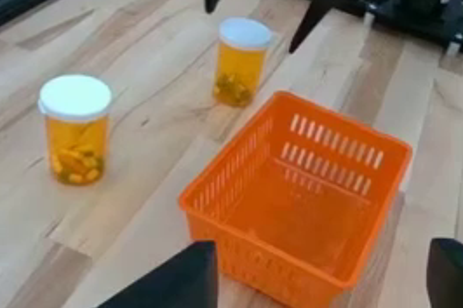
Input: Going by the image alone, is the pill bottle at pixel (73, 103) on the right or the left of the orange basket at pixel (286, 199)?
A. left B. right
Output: A
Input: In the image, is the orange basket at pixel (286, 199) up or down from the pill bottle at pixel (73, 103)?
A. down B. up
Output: A
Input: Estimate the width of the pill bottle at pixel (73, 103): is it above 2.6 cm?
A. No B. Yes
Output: B
